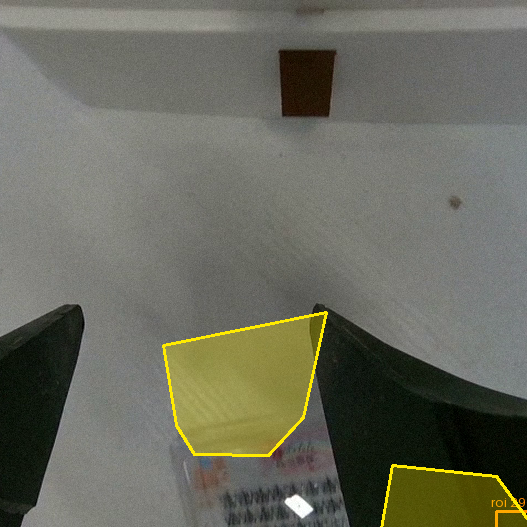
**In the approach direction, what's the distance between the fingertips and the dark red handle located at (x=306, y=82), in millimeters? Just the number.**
78

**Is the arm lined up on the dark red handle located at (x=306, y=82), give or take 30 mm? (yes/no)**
no

